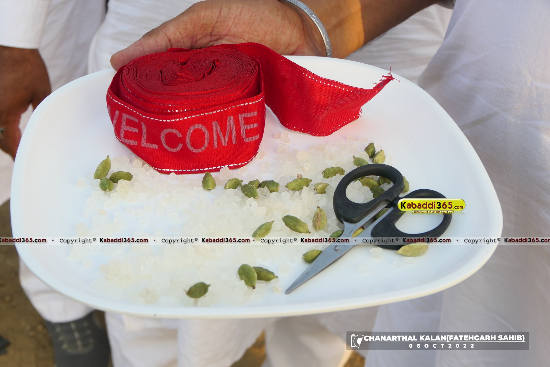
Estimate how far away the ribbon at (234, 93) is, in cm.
57.2
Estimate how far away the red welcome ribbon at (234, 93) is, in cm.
57.2
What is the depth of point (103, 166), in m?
0.53
